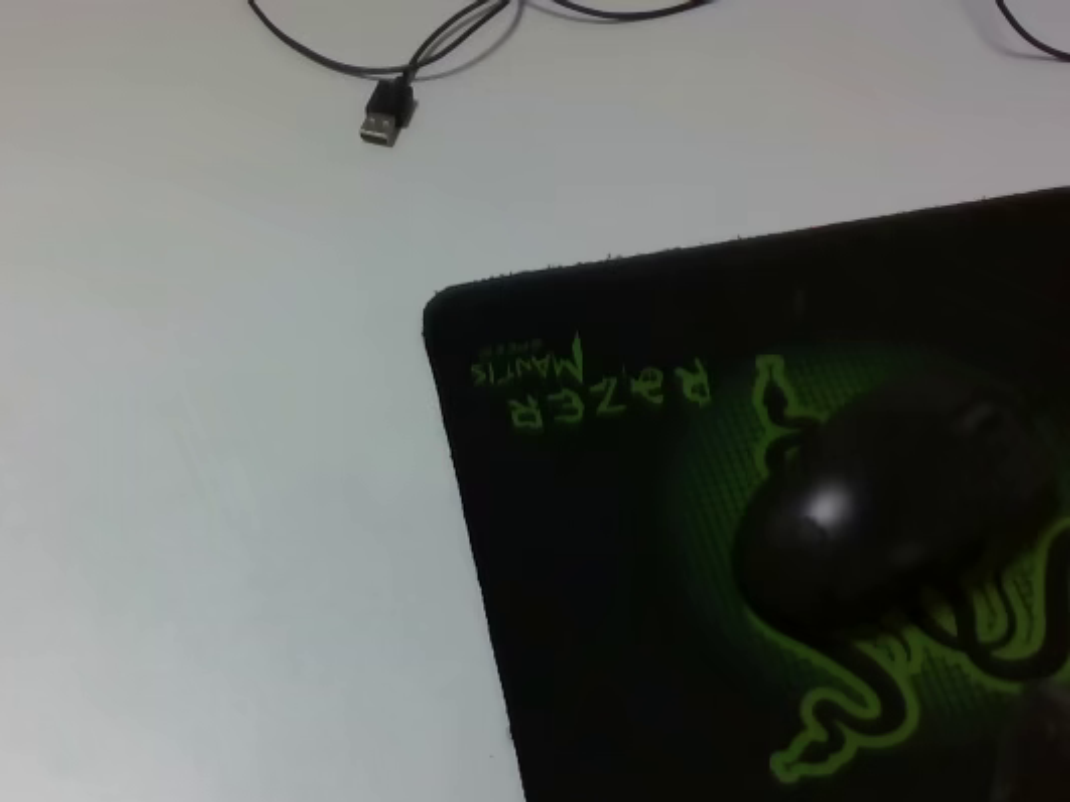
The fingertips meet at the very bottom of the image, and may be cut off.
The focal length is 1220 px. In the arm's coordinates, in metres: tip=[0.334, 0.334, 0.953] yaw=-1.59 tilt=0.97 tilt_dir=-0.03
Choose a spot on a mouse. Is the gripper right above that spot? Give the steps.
Mouse: at (879, 506)
Where the gripper would land: below the picture
Offset right in the picture ≈ 0.128 m
Offset up in the picture ≈ 0.144 m
Picture right, in the arm's axes = (cos(yaw), sin(yaw)) = (cos(-1.59), sin(-1.59)) = (-0.019, -1.000)
Picture up, in the arm's axes = (-sin(yaw), cos(yaw)) = (1.000, -0.019)
Move = offset right × picture right + offset up × picture up = 0.128 × (-0.019, -1.000) + 0.144 × (1.000, -0.019) = (0.142, -0.131) m
Target = tip + move = (0.334, 0.334) + (0.142, -0.131) = (0.476, 0.203) m
Distance to move = √(0.142² + (-0.131)²) = 0.193 m
Lined up (within 0.02 m)? 0.193 ≥ 0.02, so no
